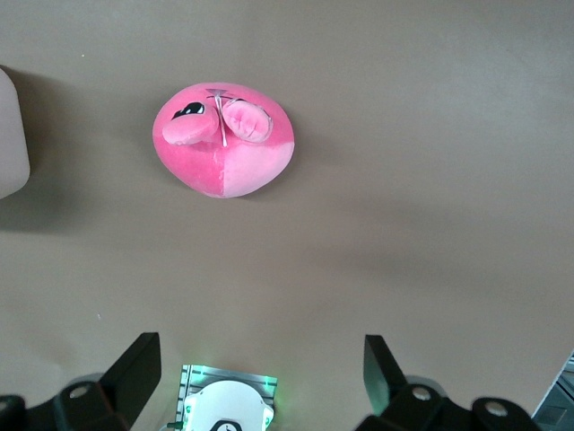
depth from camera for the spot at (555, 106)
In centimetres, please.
Approx. 53.8 centimetres
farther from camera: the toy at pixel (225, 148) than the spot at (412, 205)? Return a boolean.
False
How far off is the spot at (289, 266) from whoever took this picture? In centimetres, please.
Approx. 62.1 centimetres
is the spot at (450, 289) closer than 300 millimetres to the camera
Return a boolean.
False
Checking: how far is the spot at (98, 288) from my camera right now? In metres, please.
Approx. 0.627 metres
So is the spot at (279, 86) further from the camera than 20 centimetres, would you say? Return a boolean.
True
